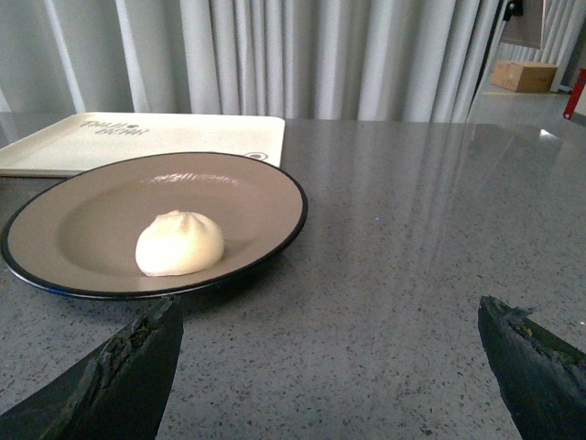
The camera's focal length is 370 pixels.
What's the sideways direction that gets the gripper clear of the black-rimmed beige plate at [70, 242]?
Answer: right
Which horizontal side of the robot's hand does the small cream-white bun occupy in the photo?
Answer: left
